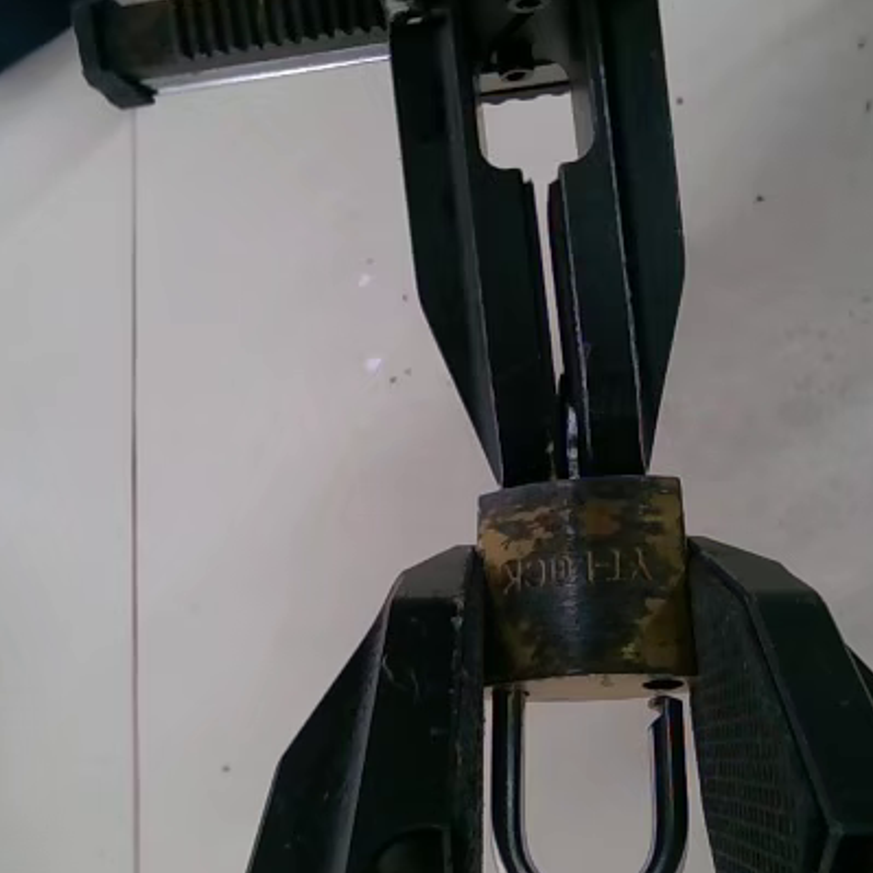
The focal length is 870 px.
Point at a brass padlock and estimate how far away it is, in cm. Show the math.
Location: (583, 596)
Opposite edges: (486, 584), (685, 574)
Size in the image = sqrt((685 - 486)^2 + (584 - 574)^2) = 199 px
Real size: about 2.1 cm
Distance from the camera = focal length * real size / size in the image = 870 * 2.1 / 199 = 9.2 cm
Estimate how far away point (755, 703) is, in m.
0.070
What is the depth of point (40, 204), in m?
0.442
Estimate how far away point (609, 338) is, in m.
0.097
